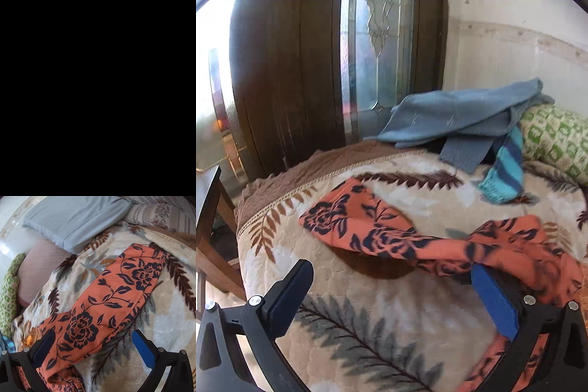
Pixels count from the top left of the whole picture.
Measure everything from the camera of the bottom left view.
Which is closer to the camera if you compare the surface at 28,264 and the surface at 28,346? the surface at 28,346
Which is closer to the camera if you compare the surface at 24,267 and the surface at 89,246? the surface at 89,246
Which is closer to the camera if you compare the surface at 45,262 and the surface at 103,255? the surface at 103,255
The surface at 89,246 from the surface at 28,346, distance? 46.8 cm
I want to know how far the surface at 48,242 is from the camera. 37.2 cm
